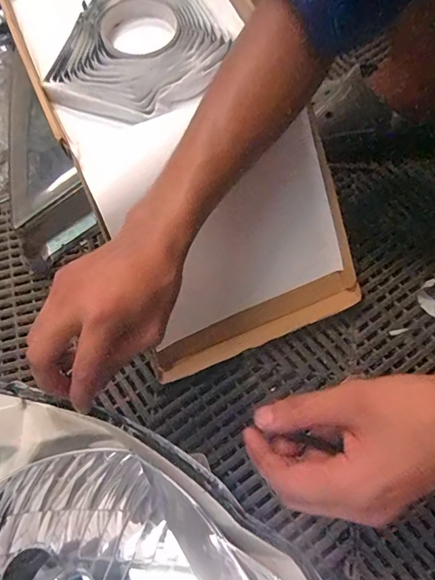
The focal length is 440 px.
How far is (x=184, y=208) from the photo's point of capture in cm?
33.1

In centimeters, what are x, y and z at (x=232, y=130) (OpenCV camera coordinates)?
(1.0, -12.2, 35.4)

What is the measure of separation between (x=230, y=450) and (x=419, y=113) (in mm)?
443

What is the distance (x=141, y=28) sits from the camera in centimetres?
48.5

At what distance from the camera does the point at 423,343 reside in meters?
0.489

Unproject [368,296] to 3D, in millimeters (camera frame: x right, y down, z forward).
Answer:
(167, 9, 513)

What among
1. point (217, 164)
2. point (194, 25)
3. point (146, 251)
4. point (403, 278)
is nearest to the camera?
point (146, 251)

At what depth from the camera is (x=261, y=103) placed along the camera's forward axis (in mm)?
361

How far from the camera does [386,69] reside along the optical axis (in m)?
0.548

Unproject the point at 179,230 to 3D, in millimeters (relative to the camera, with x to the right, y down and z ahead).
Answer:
(-30, -43, 328)

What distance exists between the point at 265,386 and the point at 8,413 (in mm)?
255

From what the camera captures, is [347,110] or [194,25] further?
[347,110]

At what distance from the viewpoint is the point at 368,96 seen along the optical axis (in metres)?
0.561

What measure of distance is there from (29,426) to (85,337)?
3.33 inches

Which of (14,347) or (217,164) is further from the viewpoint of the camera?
(14,347)

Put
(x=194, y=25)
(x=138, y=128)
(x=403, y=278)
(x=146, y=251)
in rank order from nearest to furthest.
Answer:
(x=146, y=251)
(x=138, y=128)
(x=194, y=25)
(x=403, y=278)

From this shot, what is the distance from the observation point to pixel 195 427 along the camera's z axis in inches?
17.06

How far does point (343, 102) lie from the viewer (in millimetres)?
566

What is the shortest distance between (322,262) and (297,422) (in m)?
0.243

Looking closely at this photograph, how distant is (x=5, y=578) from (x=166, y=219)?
0.288 metres

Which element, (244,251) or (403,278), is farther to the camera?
(403,278)

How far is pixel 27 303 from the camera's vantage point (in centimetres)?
46.8

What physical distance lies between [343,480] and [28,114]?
0.526m
